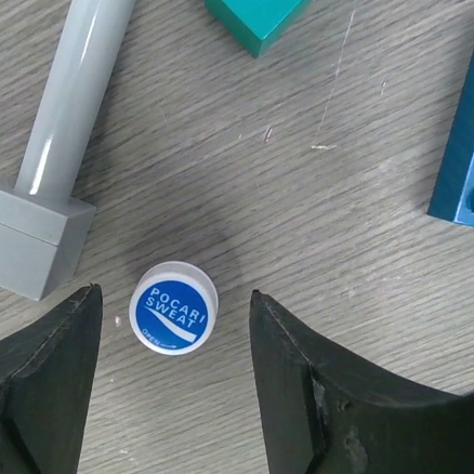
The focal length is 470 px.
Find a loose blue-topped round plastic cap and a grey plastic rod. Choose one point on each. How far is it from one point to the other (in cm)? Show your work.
Loose blue-topped round plastic cap: pixel (174, 310), depth ≈ 15.7 cm
Grey plastic rod: pixel (67, 97), depth ≈ 13.8 cm
Gap across the image ≈ 7.2 cm
Depth gap = 15.7 - 13.8 = 1.9 cm
Distance = √(gap across the image² + depth gap²) = √(7.2² + 1.9²) = 7.4 cm
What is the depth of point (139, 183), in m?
0.166
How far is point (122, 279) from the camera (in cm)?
17.3
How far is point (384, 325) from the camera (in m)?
0.166
